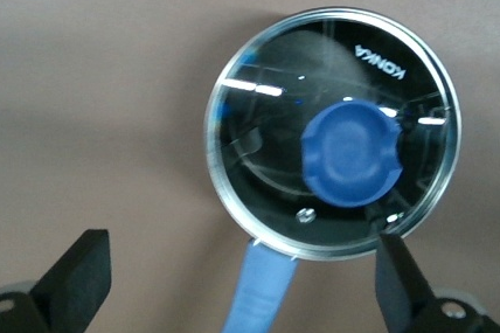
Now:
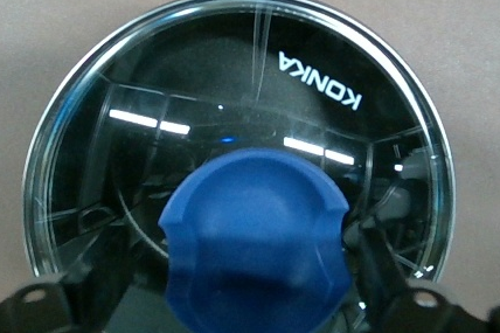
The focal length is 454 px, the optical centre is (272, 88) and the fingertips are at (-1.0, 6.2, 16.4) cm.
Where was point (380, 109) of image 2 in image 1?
[415, 79]
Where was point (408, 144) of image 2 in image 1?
[430, 104]
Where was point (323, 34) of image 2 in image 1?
[382, 34]
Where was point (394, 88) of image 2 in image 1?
[424, 67]
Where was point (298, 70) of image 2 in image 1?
[367, 56]
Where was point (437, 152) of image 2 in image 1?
[449, 106]
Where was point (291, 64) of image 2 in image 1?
[363, 53]
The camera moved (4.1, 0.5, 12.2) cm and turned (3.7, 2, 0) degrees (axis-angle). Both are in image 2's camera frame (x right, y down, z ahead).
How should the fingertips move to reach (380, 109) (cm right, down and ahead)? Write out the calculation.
In image 1: (415, 79)
Lens distortion: small, but there's too little parallax to triangulate reliably
Depth by eye ≈ 18.2 cm
Right of the camera = (x − centre x) × depth ÷ focal length = (380 − 272) × 18.2 ÷ 454 = 4.3 cm
Down from the camera = (y − centre y) × depth ÷ focal length = (109 − 88) × 18.2 ÷ 454 = 0.8 cm
Offset = (right, down, depth) − fingertips = (4.3, 0.8, 18.2) − (-1.0, 6.2, 16.4) = (5.3, -5.4, 1.8) cm
Between the fingers? no
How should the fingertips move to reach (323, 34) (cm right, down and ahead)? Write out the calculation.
In image 1: (382, 34)
Lens distortion: small
With the camera's turn undone = (382, 34) rotated by (-3.7, -2, 0) degrees = (365, 64)
Shift in x = 365 − 323 = 42 px
Pixels from centre = 365 − 272 = 93 px
Depth = (focal length × move right − pixels from centre × move ahead) ÷ shift = (454 × 4.1 − 93 × 12.2) ÷ 42 = (1861.4 − 1134.6) ÷ 42 = 726.8 ÷ 42 = 17.3 cm
Right of the camera = (x − centre x) × depth ÷ focal length = (323 − 272) × 17.3 ÷ 454 = 1.9 cm
Down from the camera = (y − centre y) × depth ÷ focal length = (34 − 88) × 17.3 ÷ 454 = -2.1 cm
Offset = (right, down, depth) − fingertips = (1.9, -2.1, 17.3) − (-1.0, 6.2, 16.4) = (2.9, -8.3, 0.9) cm
Between the fingers? no
